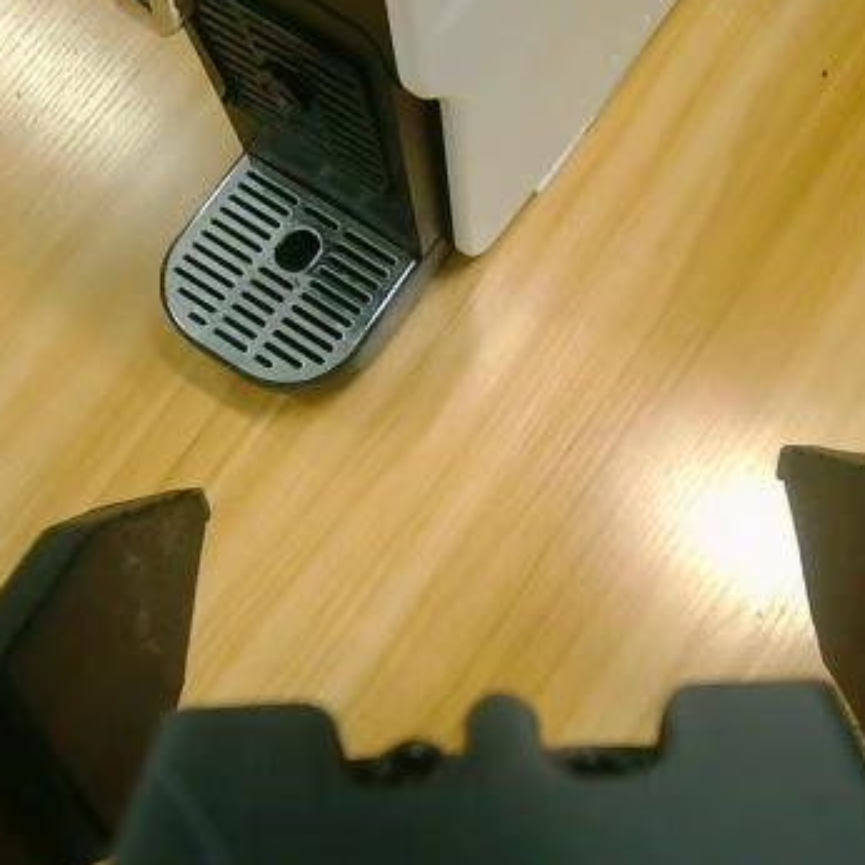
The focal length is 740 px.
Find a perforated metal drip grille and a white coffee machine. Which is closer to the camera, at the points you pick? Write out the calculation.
Perforated metal drip grille: at (276, 281), depth ≈ 28.5 cm
White coffee machine: at (411, 56), depth ≈ 18.8 cm
Compare the depths: 18.8 < 28.5
Closer to the camera: white coffee machine
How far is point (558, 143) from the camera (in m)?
0.30
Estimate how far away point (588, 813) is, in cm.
5.0
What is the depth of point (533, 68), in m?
0.24
